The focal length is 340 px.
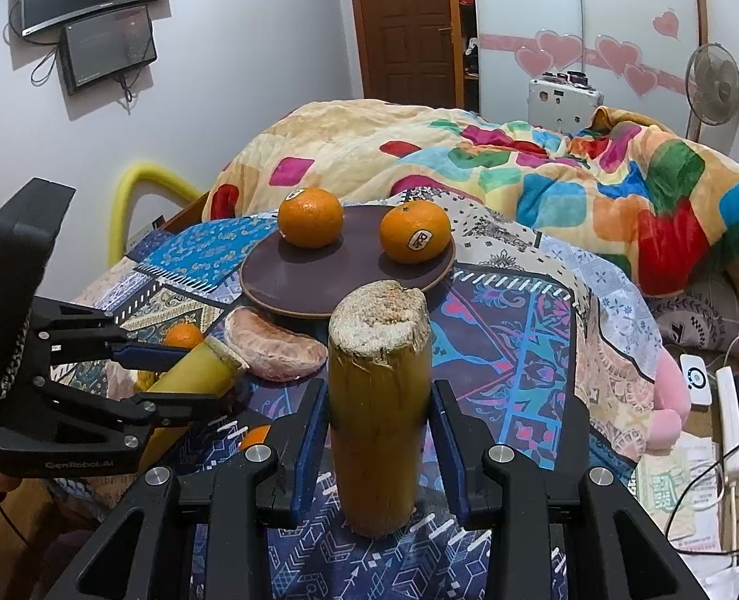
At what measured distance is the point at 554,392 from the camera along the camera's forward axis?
0.603ft

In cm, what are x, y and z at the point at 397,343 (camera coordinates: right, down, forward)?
(0.8, 1.2, 9.1)

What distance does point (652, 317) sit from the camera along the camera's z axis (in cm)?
40.6

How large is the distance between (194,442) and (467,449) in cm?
17.9

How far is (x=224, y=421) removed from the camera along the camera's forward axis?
0.19 meters

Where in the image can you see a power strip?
(732, 410)

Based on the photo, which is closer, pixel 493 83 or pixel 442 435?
pixel 442 435

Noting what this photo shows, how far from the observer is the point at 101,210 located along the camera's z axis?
97.3cm

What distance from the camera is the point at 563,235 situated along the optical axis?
437 mm

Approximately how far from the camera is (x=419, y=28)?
6.327 feet

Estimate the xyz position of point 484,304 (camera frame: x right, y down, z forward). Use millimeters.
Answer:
(89, 3, 254)

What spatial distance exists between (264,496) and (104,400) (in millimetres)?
116

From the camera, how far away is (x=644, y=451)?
0.27m

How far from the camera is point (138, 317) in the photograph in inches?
11.74

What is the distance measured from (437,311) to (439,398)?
0.16 m

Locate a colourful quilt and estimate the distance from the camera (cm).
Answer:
(550, 184), 50.8 cm

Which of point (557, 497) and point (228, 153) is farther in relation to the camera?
point (228, 153)

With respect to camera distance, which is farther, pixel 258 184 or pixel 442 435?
pixel 258 184

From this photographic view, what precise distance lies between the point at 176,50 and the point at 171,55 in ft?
0.13
